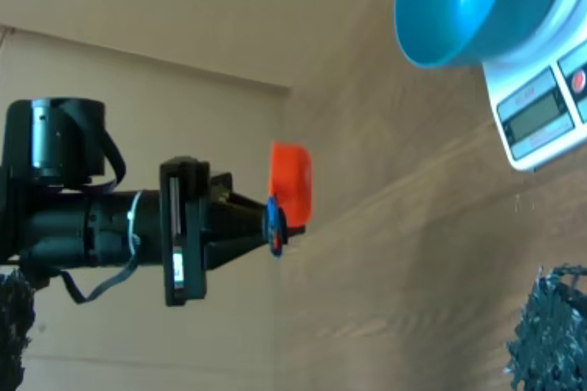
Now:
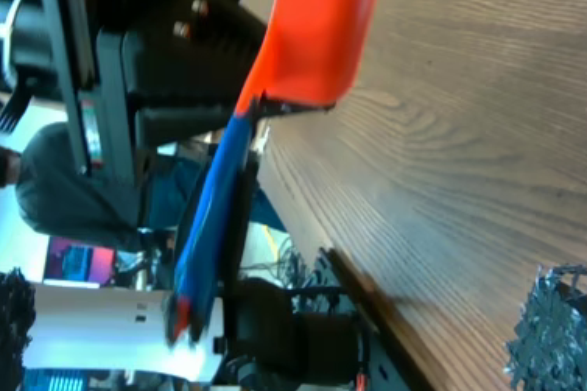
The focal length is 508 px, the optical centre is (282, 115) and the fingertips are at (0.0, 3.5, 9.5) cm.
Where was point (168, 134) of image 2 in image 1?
[222, 258]
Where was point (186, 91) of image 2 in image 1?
[229, 229]
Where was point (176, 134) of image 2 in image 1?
[226, 257]
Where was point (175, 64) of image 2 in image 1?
[223, 213]
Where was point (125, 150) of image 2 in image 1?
[197, 273]
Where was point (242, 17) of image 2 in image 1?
[243, 198]
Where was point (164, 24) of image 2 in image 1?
[212, 199]
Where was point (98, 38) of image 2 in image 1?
[186, 206]
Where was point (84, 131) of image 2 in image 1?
[173, 268]
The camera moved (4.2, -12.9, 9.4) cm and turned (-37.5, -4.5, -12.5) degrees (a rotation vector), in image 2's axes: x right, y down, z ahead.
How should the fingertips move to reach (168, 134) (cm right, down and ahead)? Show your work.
Match in image 1: (222, 258)
Lens distortion: small
With the camera's turn undone = (222, 258) rotated by (37.5, 4.5, 12.5) degrees = (269, -98)
Parallax in y = -98 - 134 = -232 px
Pixels from centre = -98 - 115 = -213 px
Depth = (focal length * move down - pixels from centre * move ahead) / parallax = (508 * (-12.9) - (-213) * 9.4) / (-232) = (-6553.2 - (-2002.2)) / (-232) = -4551 / (-232) = 19.6 cm
Right of the camera = (x - centre x) * depth / focal length = (168 - 282) * 19.6 / 508 = -4.4 cm
Down from the camera = (y - centre y) * depth / focal length = (134 - 115) * 19.6 / 508 = 0.7 cm
Offset = (right, down, depth) - fingertips = (-4.4, 0.7, 19.6) - (0.0, 3.5, 9.5) = (-4.4, -2.8, 10.1) cm
Is that point where the fingertips would close? no
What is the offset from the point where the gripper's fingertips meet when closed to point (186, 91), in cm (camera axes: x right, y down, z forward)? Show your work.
Match in image 1: (229, 229)
Lens distortion: small
With the camera's turn undone = (229, 229) rotated by (37.5, 4.5, 12.5) degrees = (282, -129)
Parallax in y = -129 - 91 = -220 px
Pixels from centre = -129 - 115 = -244 px
Depth = (focal length * move down - pixels from centre * move ahead) / parallax = (508 * (-12.9) - (-244) * 9.4) / (-220) = (-6553.2 - (-2293.6)) / (-220) = -4259.6 / (-220) = 19.4 cm
Right of the camera = (x - centre x) * depth / focal length = (186 - 282) * 19.4 / 508 = -3.7 cm
Down from the camera = (y - centre y) * depth / focal length = (91 - 115) * 19.4 / 508 = -0.9 cm
Offset = (right, down, depth) - fingertips = (-3.7, -0.9, 19.4) - (0.0, 3.5, 9.5) = (-3.7, -4.4, 9.9) cm
Is that point where the fingertips would close? no
